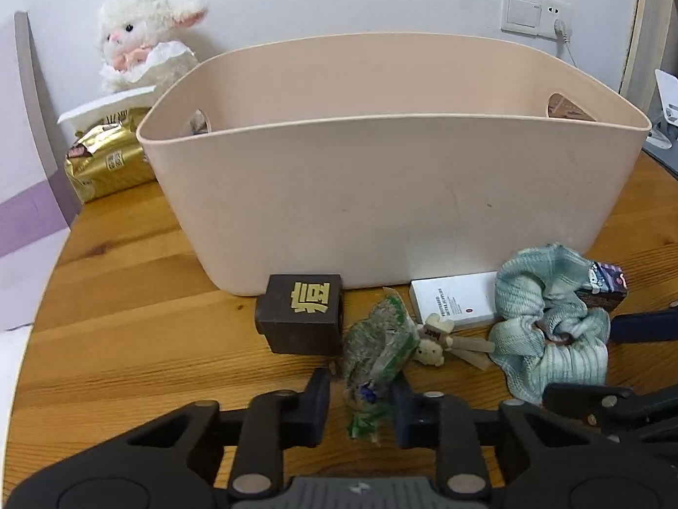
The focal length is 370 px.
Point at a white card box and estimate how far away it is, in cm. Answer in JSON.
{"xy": [453, 303], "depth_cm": 19.8}
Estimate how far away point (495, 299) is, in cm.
20.0
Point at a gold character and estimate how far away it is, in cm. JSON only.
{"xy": [310, 298], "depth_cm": 18.3}
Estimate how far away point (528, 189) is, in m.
0.16
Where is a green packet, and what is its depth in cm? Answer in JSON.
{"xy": [377, 352], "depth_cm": 14.3}
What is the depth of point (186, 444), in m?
0.07
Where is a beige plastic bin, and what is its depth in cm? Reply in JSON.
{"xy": [394, 176], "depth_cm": 14.8}
